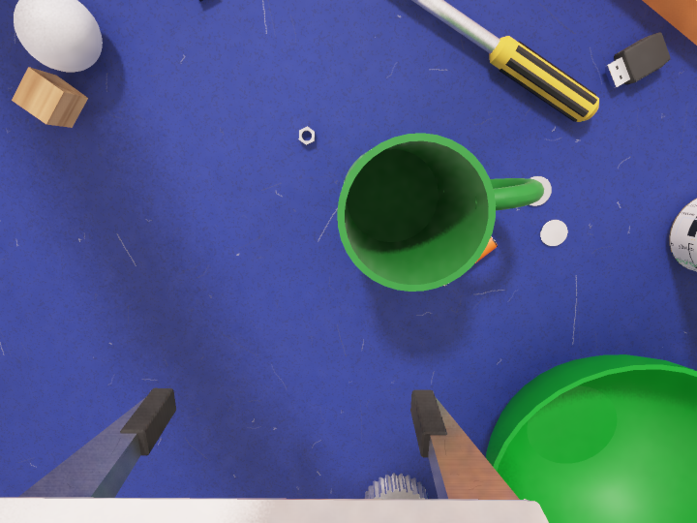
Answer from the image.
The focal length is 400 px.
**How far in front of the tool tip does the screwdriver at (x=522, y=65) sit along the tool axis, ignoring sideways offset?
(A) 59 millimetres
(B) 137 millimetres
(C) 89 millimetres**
(B) 137 millimetres

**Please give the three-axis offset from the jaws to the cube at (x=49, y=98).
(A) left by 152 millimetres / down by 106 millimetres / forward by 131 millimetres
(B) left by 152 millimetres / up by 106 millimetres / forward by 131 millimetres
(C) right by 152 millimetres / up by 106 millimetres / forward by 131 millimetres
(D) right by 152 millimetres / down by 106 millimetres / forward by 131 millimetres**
(B) left by 152 millimetres / up by 106 millimetres / forward by 131 millimetres

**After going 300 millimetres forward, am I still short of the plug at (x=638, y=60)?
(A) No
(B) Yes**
(A) No

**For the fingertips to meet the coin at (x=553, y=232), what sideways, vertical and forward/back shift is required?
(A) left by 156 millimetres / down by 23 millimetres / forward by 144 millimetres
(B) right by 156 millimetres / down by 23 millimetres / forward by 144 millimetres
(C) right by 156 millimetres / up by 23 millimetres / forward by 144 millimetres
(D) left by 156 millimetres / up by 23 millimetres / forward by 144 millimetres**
(C) right by 156 millimetres / up by 23 millimetres / forward by 144 millimetres

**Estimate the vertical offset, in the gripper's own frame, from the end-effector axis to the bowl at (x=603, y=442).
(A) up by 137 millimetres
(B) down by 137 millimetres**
(B) down by 137 millimetres

